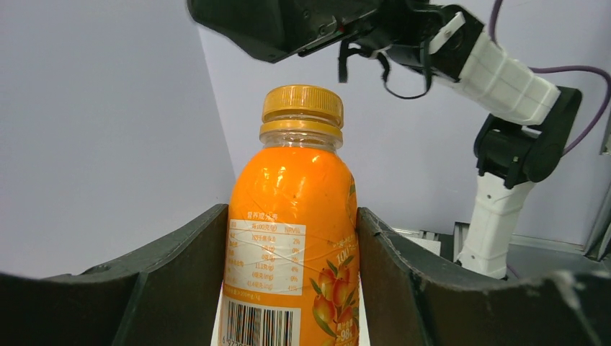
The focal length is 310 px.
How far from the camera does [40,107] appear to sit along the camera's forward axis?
0.572 metres

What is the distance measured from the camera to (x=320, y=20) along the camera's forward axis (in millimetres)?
201

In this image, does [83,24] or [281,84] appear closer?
[83,24]

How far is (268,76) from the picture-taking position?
0.898m

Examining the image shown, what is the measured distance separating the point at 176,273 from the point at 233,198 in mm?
51

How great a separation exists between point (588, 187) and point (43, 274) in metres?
1.167

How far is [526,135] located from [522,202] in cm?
10.5

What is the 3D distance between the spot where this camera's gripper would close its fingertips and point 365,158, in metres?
0.763

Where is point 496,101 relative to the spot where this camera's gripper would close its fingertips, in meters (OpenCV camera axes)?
(0.232, -0.106, 0.213)

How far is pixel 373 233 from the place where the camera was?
0.111 meters

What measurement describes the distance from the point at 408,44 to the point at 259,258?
254 millimetres

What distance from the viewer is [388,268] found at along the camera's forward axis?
9.0 centimetres

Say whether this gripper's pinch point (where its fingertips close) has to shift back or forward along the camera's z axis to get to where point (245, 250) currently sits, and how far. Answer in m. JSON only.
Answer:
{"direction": "back", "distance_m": 0.030}

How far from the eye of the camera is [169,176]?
87.0cm

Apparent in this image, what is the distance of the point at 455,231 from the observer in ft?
2.806

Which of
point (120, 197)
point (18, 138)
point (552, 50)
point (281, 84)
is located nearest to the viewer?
point (18, 138)

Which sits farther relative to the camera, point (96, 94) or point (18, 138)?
point (96, 94)

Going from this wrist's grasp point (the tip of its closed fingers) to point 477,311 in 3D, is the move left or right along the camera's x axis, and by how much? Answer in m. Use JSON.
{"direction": "right", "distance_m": 0.032}

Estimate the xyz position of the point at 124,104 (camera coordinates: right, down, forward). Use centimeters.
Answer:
(-41.9, -16.9, 72.2)

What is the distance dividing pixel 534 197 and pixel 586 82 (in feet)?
0.892

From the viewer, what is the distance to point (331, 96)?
0.456 feet

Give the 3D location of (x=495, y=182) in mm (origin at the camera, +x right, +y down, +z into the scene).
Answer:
(283, 8, 457)

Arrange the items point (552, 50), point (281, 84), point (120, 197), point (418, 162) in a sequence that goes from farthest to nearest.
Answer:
point (281, 84) → point (418, 162) → point (120, 197) → point (552, 50)

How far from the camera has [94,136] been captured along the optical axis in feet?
2.193

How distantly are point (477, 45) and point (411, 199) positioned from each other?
0.631 metres

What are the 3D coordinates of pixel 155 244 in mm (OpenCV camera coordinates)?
(-46, 21, 95)

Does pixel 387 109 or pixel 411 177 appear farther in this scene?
pixel 411 177
